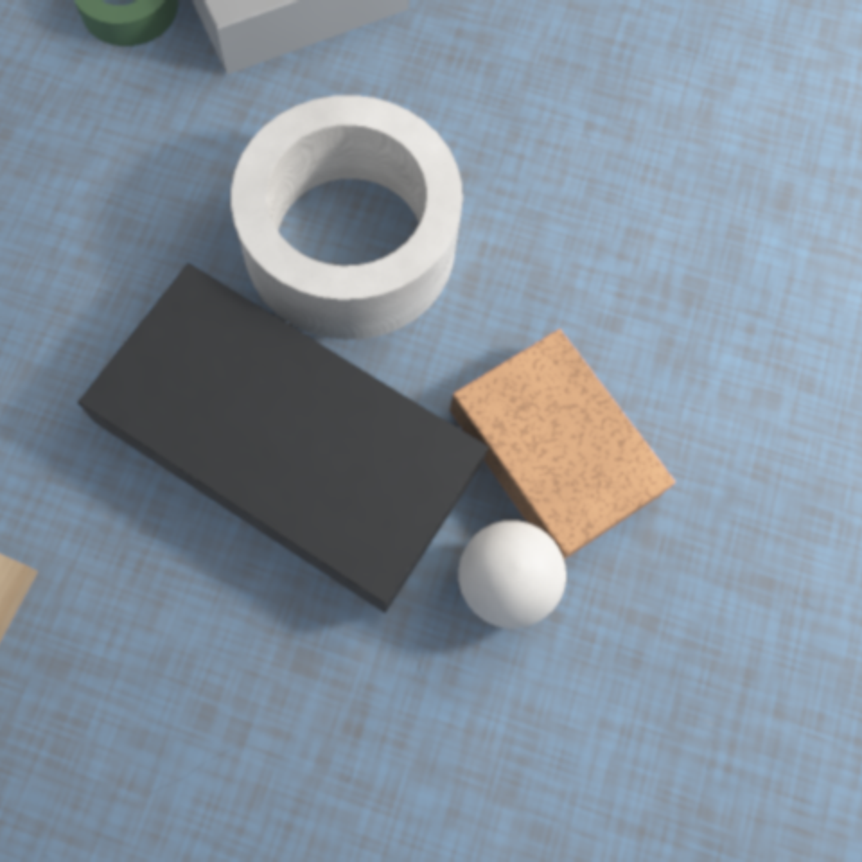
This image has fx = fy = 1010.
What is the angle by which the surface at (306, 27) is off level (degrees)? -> 90°
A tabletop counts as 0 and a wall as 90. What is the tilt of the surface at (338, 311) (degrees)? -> 90°
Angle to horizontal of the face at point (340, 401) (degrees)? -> 0°
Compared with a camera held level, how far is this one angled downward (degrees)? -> 72°
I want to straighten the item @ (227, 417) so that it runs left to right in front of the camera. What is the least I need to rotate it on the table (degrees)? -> 32°
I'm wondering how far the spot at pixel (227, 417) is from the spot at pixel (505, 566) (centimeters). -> 14.3 centimetres
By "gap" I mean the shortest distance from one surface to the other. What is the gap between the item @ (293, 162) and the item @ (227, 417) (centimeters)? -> 1.0 centimetres
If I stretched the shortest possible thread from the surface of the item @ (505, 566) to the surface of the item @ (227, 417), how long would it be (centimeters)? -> 1.5 centimetres
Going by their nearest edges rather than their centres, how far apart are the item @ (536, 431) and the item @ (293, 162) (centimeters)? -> 5.0 centimetres
